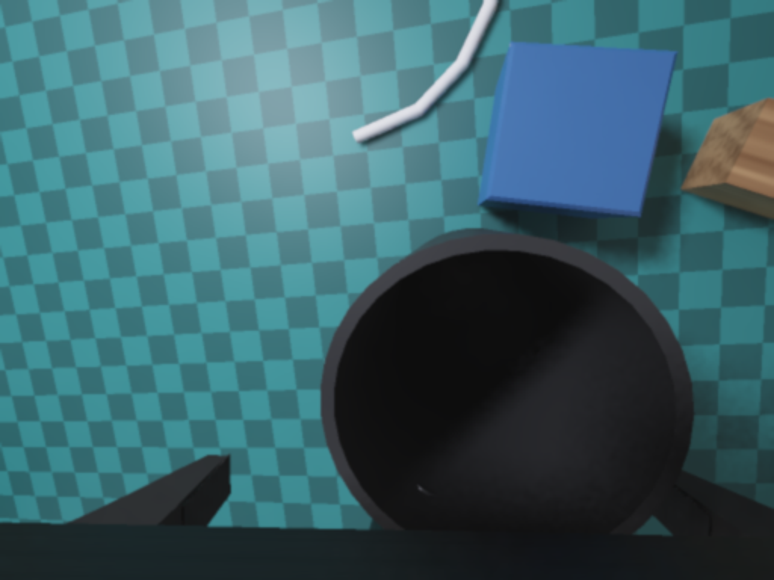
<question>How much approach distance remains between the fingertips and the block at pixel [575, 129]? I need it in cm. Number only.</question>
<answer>2</answer>
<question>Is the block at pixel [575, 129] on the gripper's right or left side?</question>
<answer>right</answer>
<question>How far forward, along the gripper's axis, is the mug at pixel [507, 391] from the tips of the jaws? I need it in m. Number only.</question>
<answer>0.06</answer>
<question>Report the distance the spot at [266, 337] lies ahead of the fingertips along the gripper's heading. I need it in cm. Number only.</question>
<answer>9</answer>
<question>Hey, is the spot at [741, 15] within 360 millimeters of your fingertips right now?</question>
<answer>yes</answer>
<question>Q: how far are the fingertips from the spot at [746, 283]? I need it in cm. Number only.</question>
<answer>15</answer>
